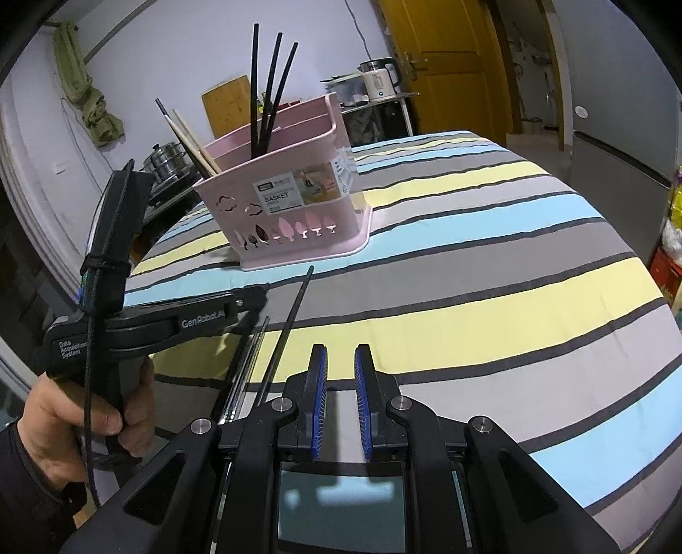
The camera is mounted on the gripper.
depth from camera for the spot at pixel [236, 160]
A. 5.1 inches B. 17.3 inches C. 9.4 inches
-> C. 9.4 inches
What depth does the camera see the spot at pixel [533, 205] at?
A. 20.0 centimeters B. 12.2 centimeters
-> A. 20.0 centimeters
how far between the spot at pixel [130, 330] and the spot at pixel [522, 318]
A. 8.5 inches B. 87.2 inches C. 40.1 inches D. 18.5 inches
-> A. 8.5 inches
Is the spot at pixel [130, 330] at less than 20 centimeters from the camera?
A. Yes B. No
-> A. Yes
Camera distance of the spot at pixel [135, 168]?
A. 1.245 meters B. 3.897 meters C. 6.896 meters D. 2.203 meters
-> A. 1.245 meters
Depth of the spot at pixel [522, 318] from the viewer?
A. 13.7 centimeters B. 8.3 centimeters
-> A. 13.7 centimeters
